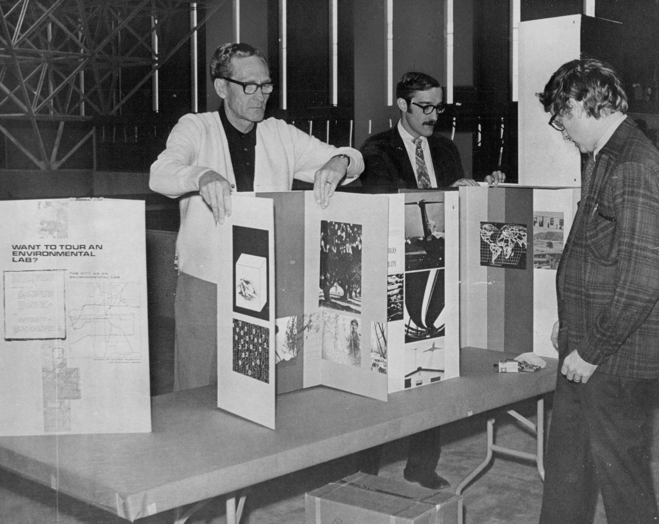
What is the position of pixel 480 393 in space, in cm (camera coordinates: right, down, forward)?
(34, 30, 169)

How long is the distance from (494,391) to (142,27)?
792 cm

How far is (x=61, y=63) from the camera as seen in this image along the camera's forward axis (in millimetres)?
7902

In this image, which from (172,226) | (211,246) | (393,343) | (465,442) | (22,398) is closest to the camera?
(22,398)

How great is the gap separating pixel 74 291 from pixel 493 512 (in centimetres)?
166

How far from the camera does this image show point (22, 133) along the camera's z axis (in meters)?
9.48

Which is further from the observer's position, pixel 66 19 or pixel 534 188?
pixel 66 19

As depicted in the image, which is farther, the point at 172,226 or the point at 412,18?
the point at 412,18

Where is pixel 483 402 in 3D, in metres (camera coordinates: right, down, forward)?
(0.35, 0.32, 1.67)

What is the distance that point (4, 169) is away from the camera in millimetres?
7062

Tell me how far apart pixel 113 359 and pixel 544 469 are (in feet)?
5.07

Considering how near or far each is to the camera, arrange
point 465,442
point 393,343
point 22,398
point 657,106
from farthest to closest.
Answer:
1. point 657,106
2. point 465,442
3. point 393,343
4. point 22,398

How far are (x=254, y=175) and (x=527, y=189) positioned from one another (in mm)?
787

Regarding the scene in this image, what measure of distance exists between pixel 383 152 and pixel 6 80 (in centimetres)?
568

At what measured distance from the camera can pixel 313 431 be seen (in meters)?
1.41

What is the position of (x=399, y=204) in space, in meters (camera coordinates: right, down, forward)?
(0.15, -0.12, 1.60)

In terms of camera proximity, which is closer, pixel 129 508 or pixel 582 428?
pixel 129 508

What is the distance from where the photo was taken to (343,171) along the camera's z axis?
1691 millimetres

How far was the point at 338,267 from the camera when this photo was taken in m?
1.62

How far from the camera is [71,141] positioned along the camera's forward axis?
33.3 feet

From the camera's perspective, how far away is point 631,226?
1.49 m

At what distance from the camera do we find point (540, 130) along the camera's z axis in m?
2.32

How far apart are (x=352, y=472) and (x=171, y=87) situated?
7.80 m
